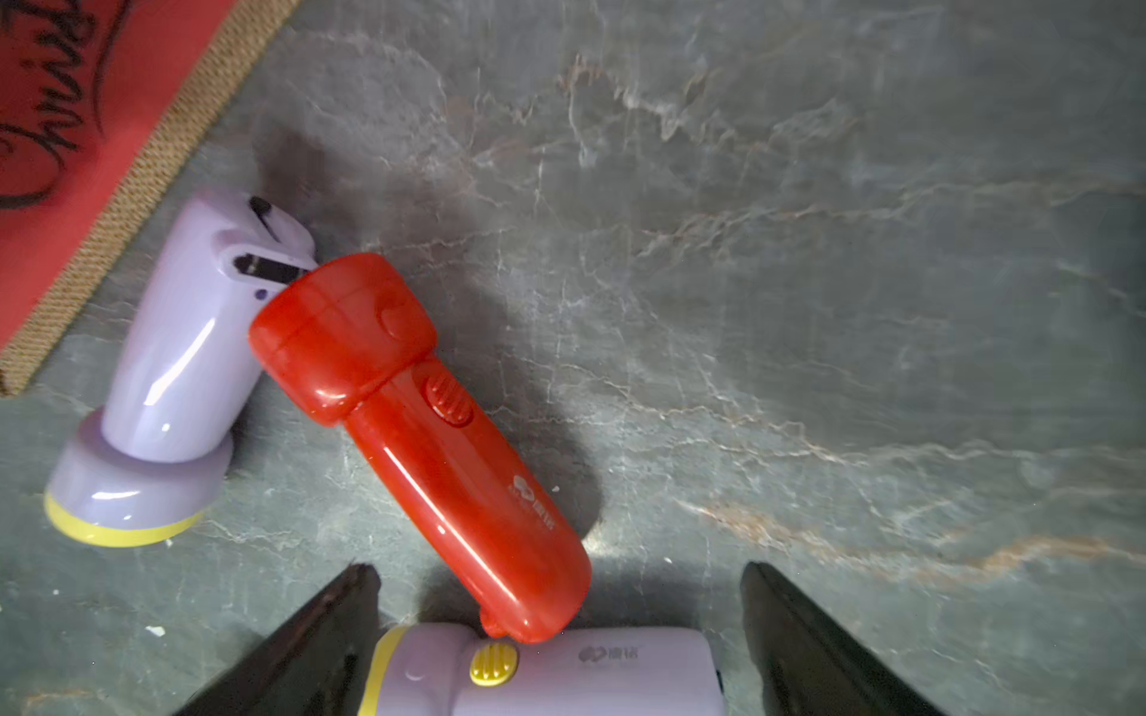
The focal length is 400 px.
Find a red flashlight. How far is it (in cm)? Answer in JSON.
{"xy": [344, 339], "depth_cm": 10.7}
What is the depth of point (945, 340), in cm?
11.5
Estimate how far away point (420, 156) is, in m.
0.133
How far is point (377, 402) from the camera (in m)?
0.113
